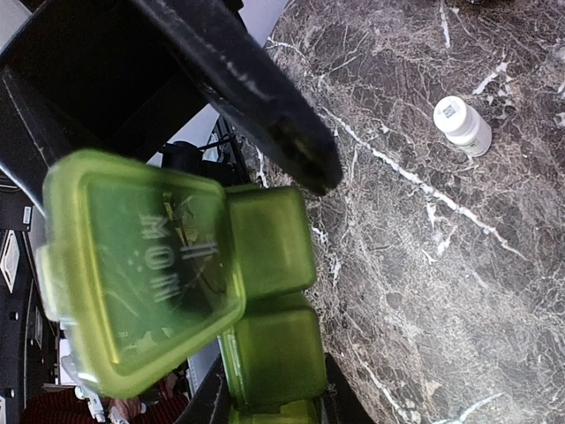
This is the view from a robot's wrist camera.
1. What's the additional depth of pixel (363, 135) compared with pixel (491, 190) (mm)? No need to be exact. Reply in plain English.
With pixel (491, 190) set to zero depth, pixel (363, 135) sits at 117 millimeters.
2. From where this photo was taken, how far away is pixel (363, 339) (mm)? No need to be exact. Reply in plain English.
The z-distance from the camera to pixel (363, 339) is 267 millimeters.
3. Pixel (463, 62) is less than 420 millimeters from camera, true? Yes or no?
Yes
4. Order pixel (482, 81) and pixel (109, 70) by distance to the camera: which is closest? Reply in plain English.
In the depth comparison of pixel (482, 81) and pixel (109, 70), the closer one is pixel (109, 70).
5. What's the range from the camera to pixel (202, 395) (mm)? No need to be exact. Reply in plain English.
In this image, the depth of pixel (202, 395) is roughly 67 millimeters.
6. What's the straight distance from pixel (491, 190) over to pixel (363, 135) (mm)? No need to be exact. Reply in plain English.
A string stretched from pixel (491, 190) to pixel (363, 135) would measure 148 millimeters.
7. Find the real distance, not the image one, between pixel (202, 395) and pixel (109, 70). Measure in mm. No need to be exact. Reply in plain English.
Going straight from pixel (202, 395) to pixel (109, 70) covers 96 millimeters.
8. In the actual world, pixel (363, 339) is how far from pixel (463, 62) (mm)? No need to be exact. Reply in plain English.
A string stretched from pixel (363, 339) to pixel (463, 62) would measure 268 millimeters.
